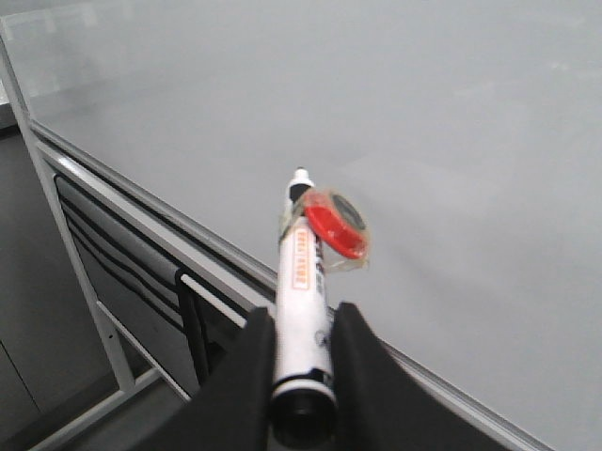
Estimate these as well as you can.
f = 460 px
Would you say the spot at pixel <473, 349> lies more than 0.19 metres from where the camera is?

yes

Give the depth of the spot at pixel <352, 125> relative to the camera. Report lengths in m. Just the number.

0.269

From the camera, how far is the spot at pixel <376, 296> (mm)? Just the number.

319

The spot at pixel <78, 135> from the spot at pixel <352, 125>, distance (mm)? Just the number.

487

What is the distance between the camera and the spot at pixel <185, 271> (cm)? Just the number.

56.7

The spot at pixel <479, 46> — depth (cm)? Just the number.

20.0

